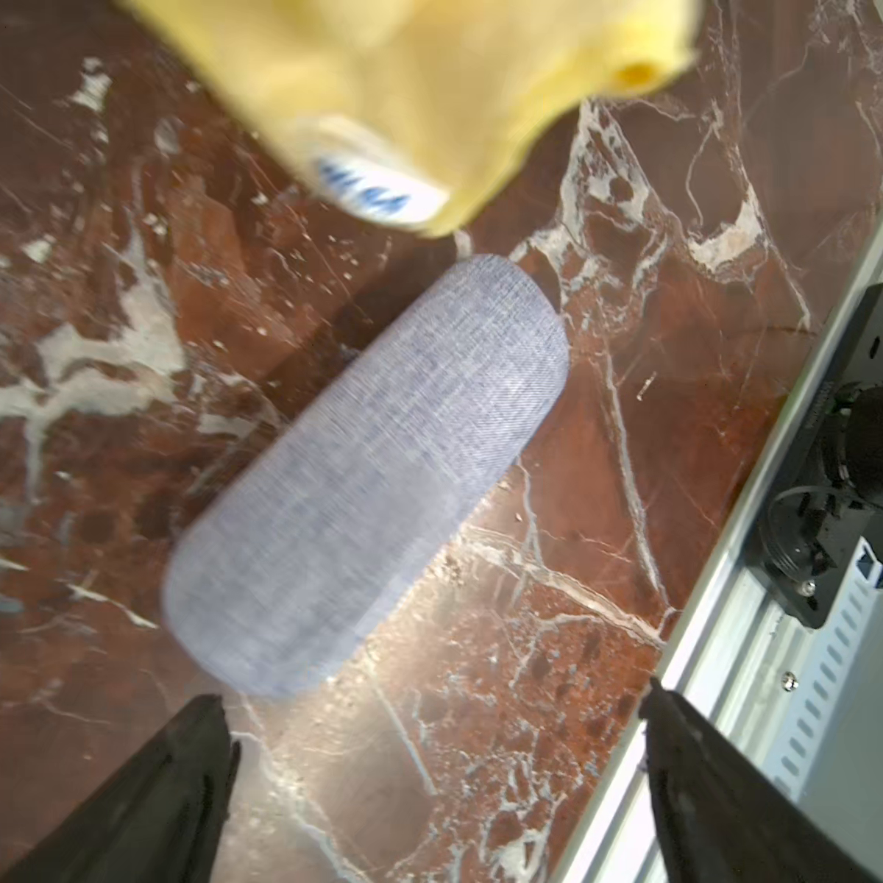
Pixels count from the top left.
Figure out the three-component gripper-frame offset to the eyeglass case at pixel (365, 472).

2.2 cm left; 1.0 cm up; 7.0 cm forward

